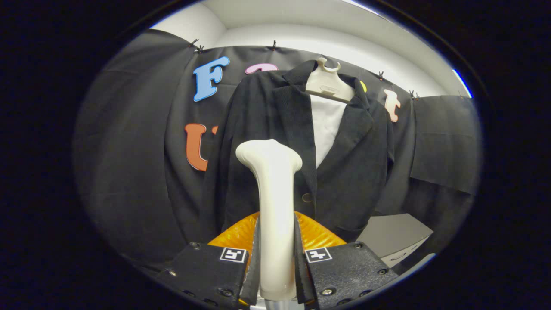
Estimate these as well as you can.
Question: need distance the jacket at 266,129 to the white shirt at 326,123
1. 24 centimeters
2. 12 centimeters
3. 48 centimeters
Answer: 2

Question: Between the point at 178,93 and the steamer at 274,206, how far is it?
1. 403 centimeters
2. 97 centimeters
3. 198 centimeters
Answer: 2

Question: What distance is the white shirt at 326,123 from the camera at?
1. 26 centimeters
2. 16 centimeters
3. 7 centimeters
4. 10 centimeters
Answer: 1

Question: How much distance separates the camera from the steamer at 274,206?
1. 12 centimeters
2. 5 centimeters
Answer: 1

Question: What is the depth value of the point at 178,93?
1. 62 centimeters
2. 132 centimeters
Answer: 1

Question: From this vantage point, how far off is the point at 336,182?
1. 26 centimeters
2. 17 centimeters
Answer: 1

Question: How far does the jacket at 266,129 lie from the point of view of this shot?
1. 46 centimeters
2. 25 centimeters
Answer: 2

